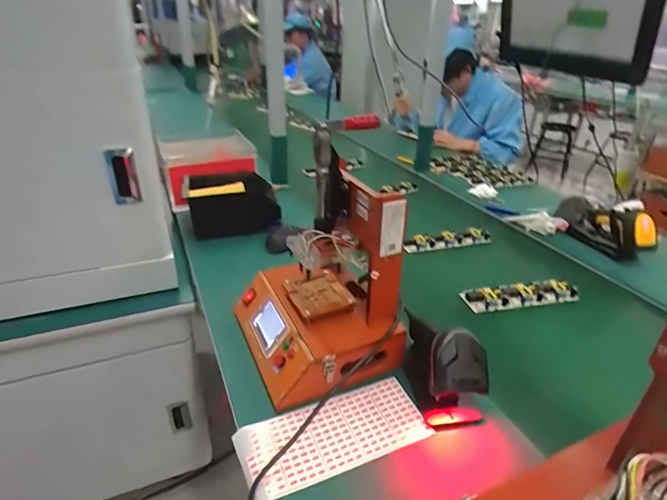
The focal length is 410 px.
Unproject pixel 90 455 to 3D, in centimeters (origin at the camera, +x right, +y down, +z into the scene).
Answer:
(-57.1, 48.5, 97.5)

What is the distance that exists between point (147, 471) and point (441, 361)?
94.0 cm

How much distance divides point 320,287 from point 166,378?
53.4 centimetres

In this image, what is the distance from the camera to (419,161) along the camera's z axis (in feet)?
4.935

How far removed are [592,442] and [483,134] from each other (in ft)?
5.415

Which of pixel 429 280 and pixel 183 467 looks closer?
pixel 429 280

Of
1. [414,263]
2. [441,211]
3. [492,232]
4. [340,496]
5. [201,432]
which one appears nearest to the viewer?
[340,496]

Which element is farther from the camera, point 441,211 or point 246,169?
point 441,211

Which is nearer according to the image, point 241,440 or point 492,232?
point 241,440

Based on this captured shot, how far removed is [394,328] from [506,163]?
1.498m

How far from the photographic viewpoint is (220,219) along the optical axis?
126.4 centimetres

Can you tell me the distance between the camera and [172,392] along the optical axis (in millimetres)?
1005

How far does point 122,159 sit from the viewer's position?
0.741 metres

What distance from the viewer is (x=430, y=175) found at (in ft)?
5.053

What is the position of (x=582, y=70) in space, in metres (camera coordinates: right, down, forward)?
(0.543, -0.391, 0.902)

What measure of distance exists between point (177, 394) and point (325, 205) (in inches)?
27.08

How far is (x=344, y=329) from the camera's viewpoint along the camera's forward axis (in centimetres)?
62.3

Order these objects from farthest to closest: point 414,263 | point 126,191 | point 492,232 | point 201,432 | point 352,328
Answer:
point 492,232 → point 201,432 → point 414,263 → point 126,191 → point 352,328

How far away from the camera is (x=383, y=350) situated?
62.1 centimetres

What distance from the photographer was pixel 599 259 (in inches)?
40.65

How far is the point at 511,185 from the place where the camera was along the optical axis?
1.440 meters

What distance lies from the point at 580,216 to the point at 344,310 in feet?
2.766

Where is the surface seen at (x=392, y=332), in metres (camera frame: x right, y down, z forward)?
(0.087, 0.122, 0.617)
